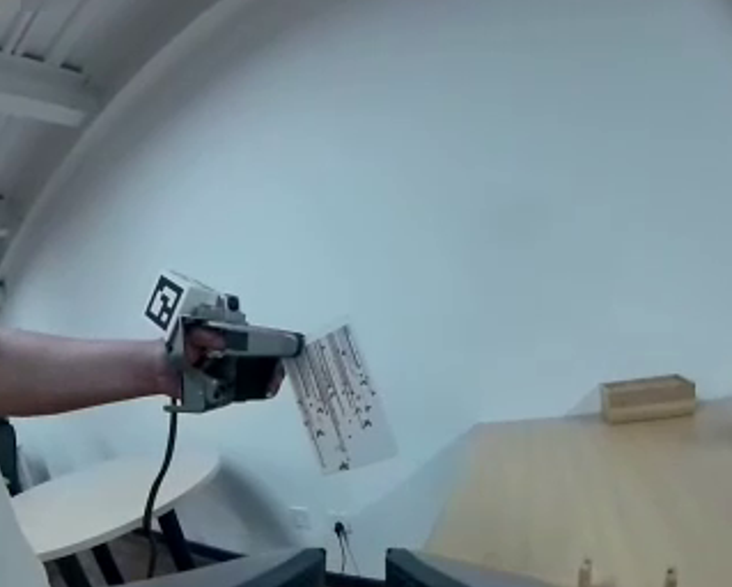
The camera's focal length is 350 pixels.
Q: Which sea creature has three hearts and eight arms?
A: An octopus
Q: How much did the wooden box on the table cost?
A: I can't tell the box's price from the photo.
Q: how far away is the spot at (120,441) from the camera in this shot
A: Its depth is about 155.3cm.
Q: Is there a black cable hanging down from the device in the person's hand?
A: Yes, there is.
Q: Work out how far the spot at (86,303) is from the camera's viewpoint.
A: 169.6cm or so.
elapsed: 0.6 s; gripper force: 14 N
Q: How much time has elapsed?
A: 0.6 seconds
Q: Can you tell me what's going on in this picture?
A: Someone's arm reaches in from the left with a hand-held gripper device holding a white patterned sheet in front of a pale wall, with a wooden table and a small wooden box on the right.
Q: Depth to the card @ (338,395), please.
A: That's 30.8cm.
